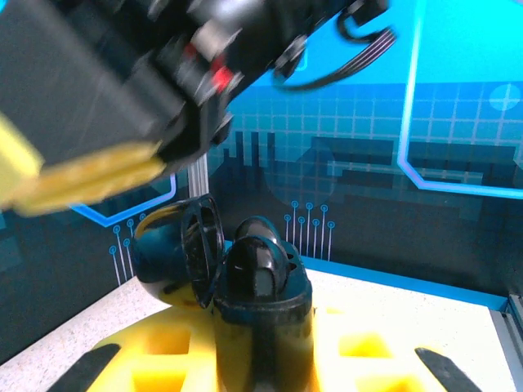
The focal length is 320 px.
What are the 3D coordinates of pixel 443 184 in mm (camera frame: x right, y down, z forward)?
(361, -21, 625)

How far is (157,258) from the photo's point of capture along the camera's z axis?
0.069 m

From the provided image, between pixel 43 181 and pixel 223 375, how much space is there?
0.277 feet

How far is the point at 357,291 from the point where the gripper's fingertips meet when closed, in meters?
0.612

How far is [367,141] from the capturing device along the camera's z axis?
2.181 ft

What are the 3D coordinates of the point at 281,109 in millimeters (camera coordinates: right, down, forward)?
(44, -196, 727)

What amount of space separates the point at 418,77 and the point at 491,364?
489 mm

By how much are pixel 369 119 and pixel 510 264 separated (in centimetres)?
39.4

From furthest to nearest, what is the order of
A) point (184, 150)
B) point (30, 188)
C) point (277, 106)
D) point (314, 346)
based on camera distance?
point (277, 106) > point (184, 150) > point (30, 188) > point (314, 346)

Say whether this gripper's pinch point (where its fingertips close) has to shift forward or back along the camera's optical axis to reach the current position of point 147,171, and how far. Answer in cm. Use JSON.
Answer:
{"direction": "forward", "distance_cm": 5.0}

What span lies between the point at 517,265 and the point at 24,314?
88.7 cm

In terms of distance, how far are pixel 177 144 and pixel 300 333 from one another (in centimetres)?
10.6

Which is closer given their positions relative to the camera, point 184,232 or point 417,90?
point 184,232

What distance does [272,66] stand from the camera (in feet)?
0.481

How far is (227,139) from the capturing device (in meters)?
0.810

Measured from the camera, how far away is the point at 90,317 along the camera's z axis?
58.2 cm

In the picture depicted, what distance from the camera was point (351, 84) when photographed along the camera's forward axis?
0.647 m

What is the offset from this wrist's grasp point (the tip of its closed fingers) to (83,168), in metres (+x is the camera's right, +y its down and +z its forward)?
(-0.060, -0.043, 0.011)

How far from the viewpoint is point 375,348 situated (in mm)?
66

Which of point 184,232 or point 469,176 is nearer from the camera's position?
point 184,232

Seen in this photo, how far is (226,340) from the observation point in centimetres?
6.1

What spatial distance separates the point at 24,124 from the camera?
0.306 ft

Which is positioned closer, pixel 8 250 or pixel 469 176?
pixel 8 250

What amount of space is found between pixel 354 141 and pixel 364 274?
298mm

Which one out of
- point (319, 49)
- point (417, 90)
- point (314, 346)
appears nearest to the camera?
point (314, 346)

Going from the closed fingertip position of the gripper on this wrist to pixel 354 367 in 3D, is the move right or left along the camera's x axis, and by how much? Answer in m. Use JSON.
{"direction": "right", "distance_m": 0.017}

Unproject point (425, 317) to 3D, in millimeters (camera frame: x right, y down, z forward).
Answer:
(296, 220, 568)
